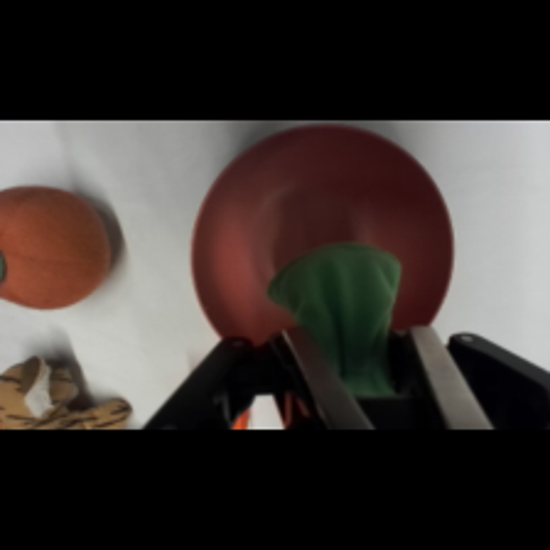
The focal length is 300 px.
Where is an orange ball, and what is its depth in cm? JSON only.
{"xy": [55, 246], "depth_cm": 20.5}
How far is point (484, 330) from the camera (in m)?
0.268
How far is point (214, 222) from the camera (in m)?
0.211
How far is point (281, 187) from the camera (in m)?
0.233
